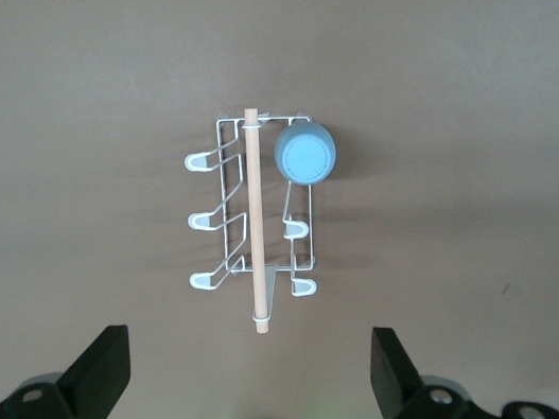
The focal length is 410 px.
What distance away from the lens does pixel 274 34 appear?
21.97 inches

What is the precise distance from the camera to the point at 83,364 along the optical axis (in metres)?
0.12

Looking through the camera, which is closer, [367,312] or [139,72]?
[139,72]

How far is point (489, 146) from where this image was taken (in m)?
0.58

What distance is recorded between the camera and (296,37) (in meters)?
0.56

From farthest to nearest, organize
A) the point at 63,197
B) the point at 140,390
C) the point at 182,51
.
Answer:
the point at 140,390
the point at 63,197
the point at 182,51

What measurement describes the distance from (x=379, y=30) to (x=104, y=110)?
406mm

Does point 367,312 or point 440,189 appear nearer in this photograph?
point 440,189

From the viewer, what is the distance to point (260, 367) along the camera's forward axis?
68.3cm

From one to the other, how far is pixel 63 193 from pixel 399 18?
21.75 inches

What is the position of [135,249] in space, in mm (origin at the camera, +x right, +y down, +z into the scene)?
(-226, 63, 642)

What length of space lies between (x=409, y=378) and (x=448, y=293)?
57.1 cm

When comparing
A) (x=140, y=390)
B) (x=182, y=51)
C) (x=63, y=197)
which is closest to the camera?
(x=182, y=51)

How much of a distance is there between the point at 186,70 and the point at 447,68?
0.36 metres

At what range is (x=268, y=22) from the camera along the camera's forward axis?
55.4cm

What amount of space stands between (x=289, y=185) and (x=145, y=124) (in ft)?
0.75

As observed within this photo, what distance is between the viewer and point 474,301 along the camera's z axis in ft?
2.10

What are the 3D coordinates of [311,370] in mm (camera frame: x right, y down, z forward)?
(52, 264, 680)

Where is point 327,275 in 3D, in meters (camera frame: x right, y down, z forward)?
(0.074, 0.101, 0.639)

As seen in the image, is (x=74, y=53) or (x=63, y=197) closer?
(x=74, y=53)

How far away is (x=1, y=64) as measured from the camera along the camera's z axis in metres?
0.58

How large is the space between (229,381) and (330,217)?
12.82 inches

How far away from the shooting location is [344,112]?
0.58 m
